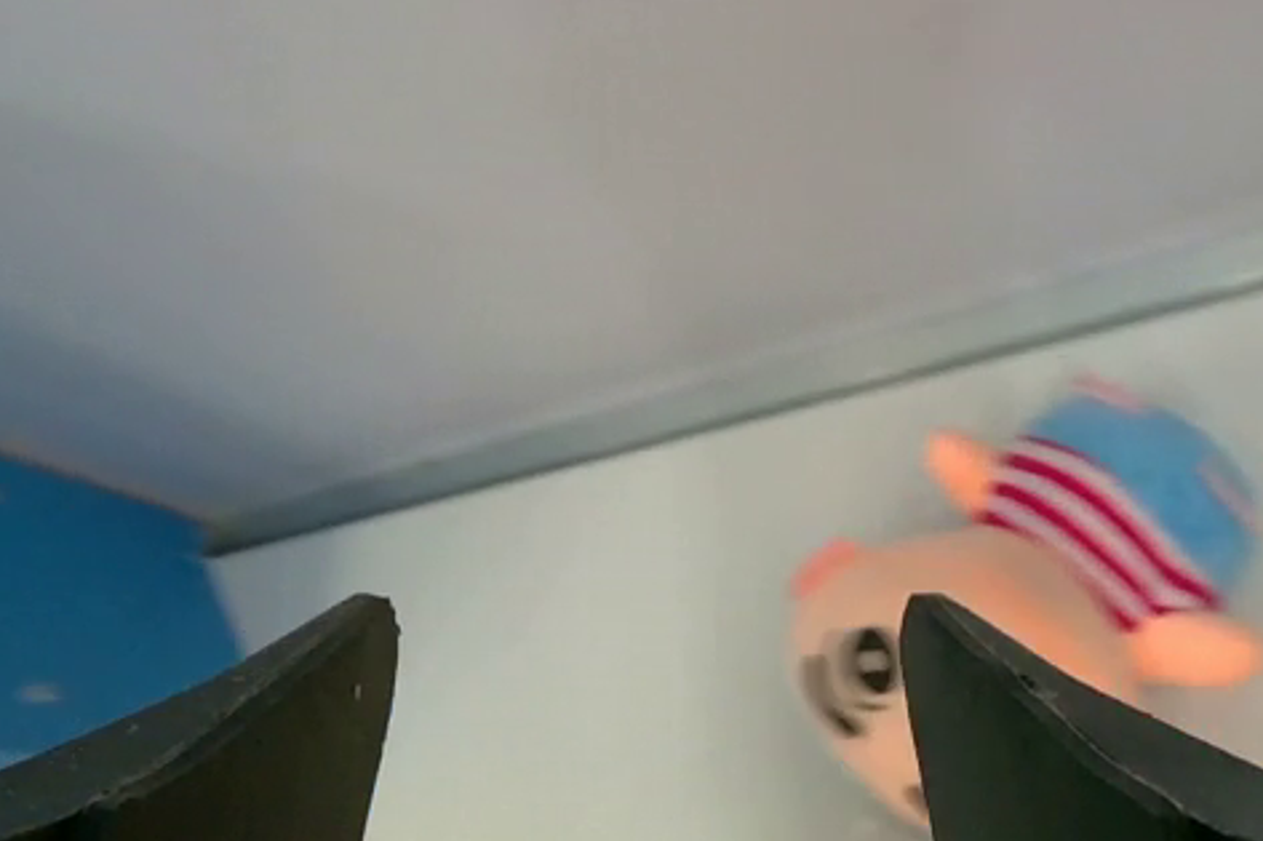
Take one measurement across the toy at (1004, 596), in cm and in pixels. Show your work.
Real span ≈ 15.9 cm
Edge pixels: (803, 687), (1248, 486)
Span in the image = √((1248 - 803)² + (687 - 486)²) = 488 px
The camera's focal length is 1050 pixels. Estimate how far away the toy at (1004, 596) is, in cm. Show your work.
Depth = focal length · real span / span in the image = 1050 · 15.9 / 488 = 34.2 cm
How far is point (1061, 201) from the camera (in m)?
0.389
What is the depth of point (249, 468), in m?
0.586
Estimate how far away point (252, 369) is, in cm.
48.1
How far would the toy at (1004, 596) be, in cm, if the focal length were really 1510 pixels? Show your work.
Depth = focal length · real span / span in the image = 1510 · 15.9 / 488 = 49.2 cm
